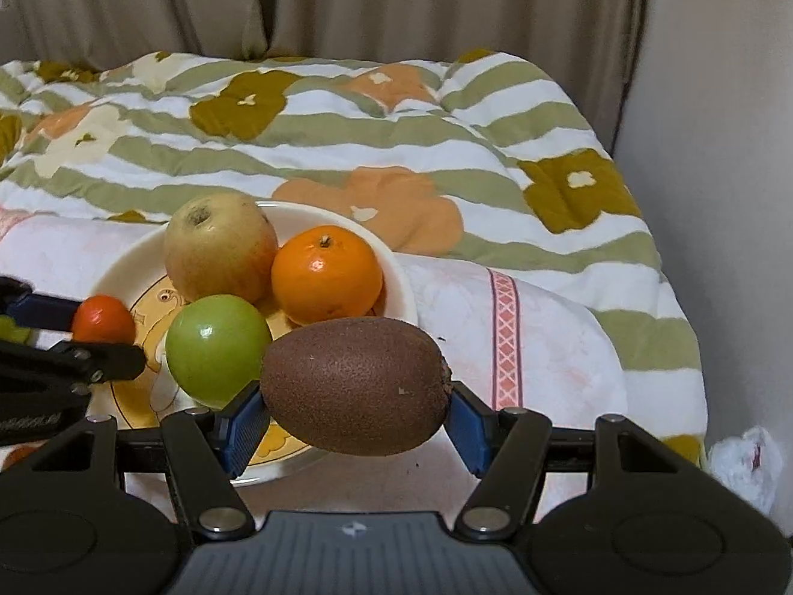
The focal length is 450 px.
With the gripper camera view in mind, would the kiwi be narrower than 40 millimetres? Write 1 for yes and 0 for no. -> 0
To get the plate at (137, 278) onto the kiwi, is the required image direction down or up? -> down
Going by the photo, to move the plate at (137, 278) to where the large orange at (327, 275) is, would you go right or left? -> right
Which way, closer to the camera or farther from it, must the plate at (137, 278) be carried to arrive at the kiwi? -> closer
